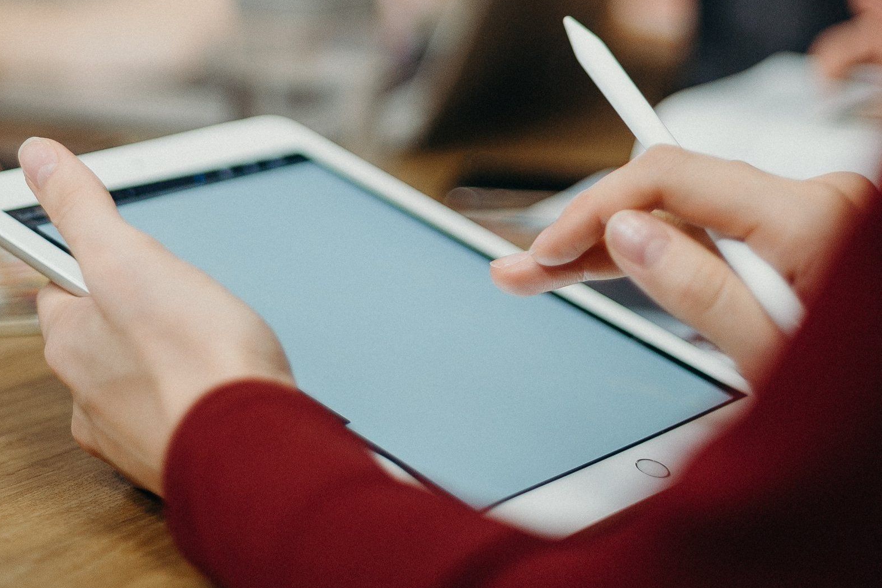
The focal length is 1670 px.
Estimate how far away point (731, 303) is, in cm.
42.3
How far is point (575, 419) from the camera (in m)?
0.452
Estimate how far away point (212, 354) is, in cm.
39.7
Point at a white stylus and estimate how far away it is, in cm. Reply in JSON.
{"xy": [661, 134], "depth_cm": 46.2}
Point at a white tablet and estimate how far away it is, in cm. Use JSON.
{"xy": [403, 321], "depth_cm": 48.1}
